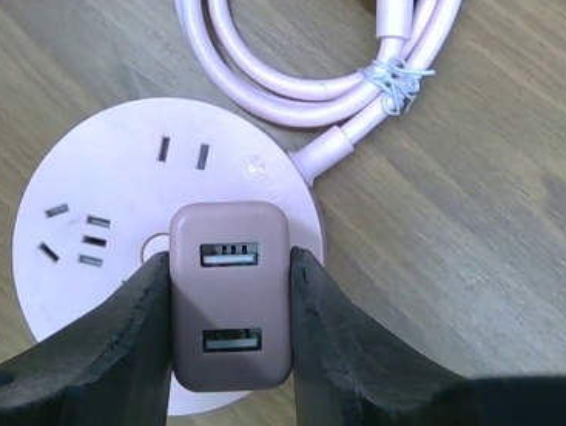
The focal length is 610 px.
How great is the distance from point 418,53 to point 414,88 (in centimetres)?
1.2

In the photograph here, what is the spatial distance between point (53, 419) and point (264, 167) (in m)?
0.130

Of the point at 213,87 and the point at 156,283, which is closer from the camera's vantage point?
the point at 156,283

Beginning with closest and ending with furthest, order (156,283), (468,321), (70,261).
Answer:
(156,283)
(70,261)
(468,321)

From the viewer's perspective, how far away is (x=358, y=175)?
214 mm

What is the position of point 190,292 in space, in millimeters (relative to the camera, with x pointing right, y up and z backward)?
(-19, -17, -128)

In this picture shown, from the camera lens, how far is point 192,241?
12.8 centimetres

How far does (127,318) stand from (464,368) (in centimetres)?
14.7

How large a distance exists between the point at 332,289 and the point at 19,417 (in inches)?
2.73

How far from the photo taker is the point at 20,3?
220 millimetres

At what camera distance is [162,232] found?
191 millimetres

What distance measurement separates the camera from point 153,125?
0.623 ft

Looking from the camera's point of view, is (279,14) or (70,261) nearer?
(70,261)

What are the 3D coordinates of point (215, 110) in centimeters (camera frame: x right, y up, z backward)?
(-2.1, 3.2, -18.9)

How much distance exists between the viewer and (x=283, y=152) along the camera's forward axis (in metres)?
0.187

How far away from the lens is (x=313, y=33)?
21.3 cm

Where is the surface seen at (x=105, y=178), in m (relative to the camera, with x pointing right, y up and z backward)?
(-0.056, 0.011, -0.191)

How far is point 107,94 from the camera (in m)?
0.219

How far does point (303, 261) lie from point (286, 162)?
0.195 ft

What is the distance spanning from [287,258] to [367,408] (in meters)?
0.071

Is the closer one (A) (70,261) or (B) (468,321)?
(A) (70,261)

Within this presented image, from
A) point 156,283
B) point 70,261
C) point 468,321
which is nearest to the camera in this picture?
point 156,283

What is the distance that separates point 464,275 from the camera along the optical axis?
0.213 m
